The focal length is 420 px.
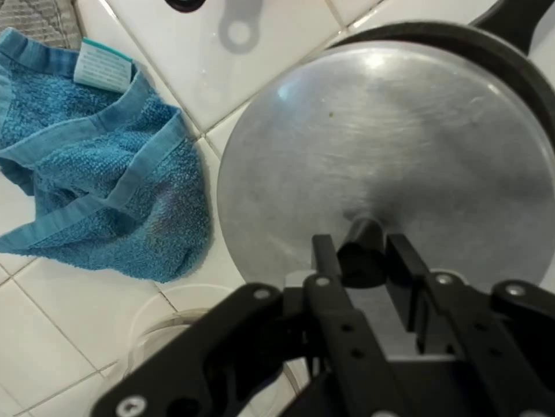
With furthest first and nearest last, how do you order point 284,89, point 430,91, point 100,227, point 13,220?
point 13,220, point 100,227, point 284,89, point 430,91

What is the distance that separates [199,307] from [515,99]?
0.265 metres

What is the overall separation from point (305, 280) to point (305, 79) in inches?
3.18

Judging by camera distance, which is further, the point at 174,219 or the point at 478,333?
the point at 174,219

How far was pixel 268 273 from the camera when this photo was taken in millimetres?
213

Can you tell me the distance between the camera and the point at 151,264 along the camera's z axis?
0.963 feet

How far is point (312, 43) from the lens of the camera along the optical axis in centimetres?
25.2

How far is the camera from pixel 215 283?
325 millimetres

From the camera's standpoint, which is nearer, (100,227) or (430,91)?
(430,91)

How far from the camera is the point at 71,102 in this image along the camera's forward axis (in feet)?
0.881

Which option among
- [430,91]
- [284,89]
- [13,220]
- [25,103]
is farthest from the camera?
[13,220]

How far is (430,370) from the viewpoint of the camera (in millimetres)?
92

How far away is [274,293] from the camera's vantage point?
0.120m

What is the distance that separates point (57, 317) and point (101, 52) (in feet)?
0.771

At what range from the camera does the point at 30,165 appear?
243 millimetres

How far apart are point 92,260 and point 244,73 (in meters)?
0.171

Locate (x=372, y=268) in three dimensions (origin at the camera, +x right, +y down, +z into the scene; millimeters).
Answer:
(35, 22, 158)

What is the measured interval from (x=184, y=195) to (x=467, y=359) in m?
0.217

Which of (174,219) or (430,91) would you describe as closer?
(430,91)

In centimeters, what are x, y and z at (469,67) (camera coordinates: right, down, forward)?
(6.7, -4.9, 14.7)

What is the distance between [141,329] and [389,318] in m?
0.246

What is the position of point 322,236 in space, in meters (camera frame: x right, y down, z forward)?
(0.018, 0.011, 0.163)

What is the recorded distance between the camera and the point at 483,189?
16.0cm
